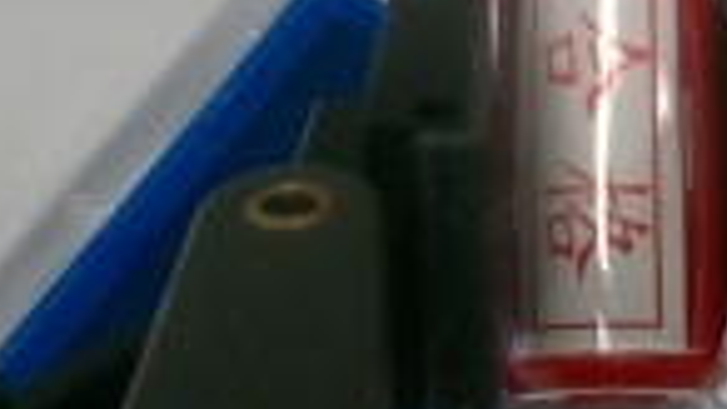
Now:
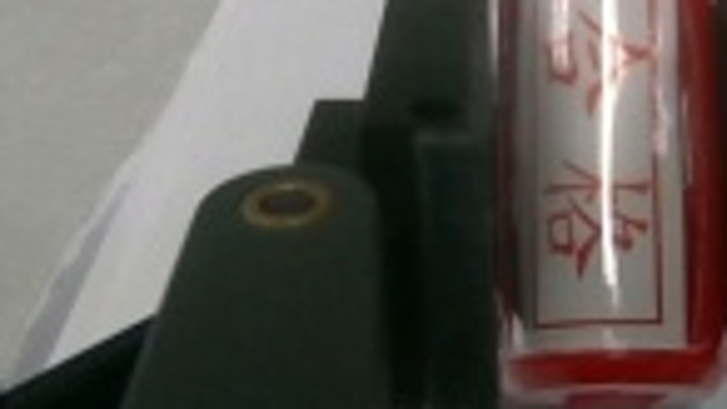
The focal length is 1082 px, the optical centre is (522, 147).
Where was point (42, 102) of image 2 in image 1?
out of view
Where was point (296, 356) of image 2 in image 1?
on the gripper
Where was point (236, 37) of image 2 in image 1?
out of view
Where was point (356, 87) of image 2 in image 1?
out of view
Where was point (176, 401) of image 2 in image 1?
on the gripper
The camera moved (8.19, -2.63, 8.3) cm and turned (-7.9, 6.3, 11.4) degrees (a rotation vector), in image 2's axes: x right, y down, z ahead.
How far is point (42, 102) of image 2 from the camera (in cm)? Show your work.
Match in image 1: out of view, so can't triangulate
Estimated depth ≈ 14.1 cm
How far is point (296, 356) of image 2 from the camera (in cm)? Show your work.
Match in image 1: it moves with the camera, so can't triangulate
Estimated depth ≈ 6.5 cm
